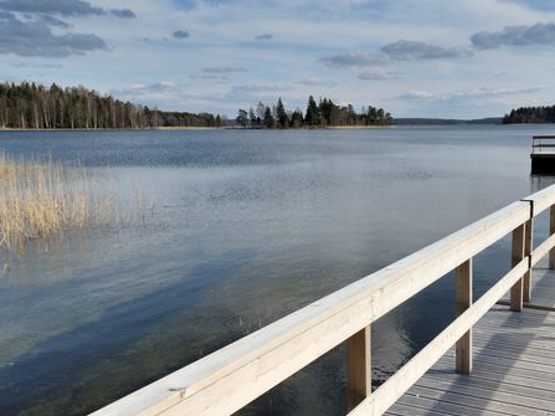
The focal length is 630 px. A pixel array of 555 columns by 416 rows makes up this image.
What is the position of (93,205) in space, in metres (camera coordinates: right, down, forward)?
(-5.25, -0.02, 19.71)

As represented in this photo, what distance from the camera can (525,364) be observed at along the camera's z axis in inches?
168

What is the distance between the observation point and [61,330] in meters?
9.34

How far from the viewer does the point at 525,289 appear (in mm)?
5640

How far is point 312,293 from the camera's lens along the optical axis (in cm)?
1052

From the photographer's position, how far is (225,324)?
30.2 feet

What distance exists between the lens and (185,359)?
7859 mm

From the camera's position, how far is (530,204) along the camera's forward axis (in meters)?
4.48

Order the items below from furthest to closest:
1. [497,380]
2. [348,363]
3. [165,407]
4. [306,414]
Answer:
1. [306,414]
2. [497,380]
3. [348,363]
4. [165,407]

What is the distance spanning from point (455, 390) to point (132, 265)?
1002cm

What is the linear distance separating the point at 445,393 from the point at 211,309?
643 centimetres

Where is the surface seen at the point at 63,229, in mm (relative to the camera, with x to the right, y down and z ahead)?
(-5131, 564, 16621)

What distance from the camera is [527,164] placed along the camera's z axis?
1518 inches

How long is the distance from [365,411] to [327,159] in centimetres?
4237

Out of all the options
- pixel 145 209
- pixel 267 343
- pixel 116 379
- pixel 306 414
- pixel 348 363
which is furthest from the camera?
pixel 145 209

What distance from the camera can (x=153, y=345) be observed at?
852cm

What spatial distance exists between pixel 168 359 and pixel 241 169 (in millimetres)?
27973

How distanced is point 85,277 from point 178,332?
384 centimetres

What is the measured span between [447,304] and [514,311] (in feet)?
13.1

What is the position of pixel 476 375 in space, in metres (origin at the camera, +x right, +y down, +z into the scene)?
(1.38, 1.17, 4.17)

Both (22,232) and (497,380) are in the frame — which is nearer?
(497,380)

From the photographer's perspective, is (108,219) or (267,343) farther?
(108,219)

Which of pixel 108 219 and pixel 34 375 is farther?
pixel 108 219
